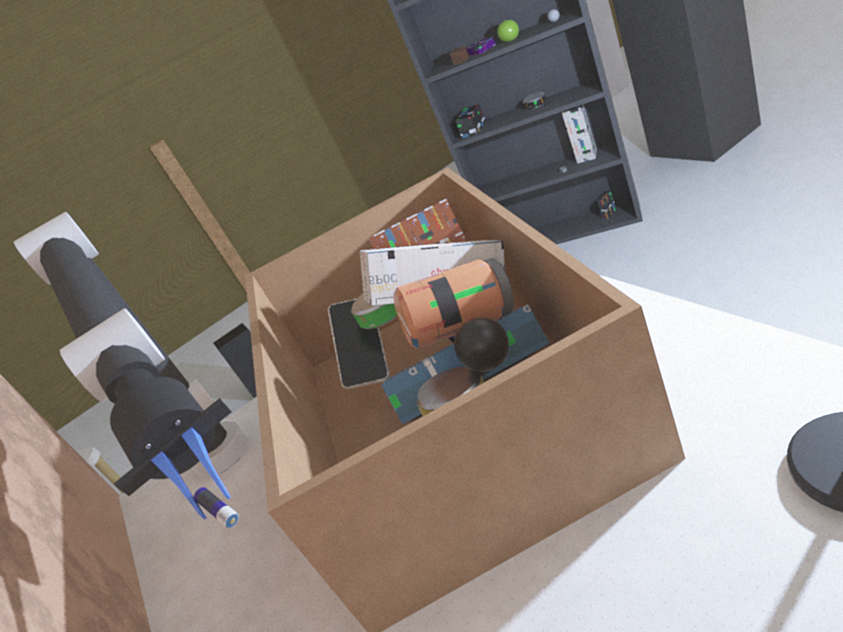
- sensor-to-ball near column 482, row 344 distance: 748 millimeters.
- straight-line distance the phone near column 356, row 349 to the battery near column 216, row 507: 466 millimeters.
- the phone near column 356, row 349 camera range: 1008 millimeters.
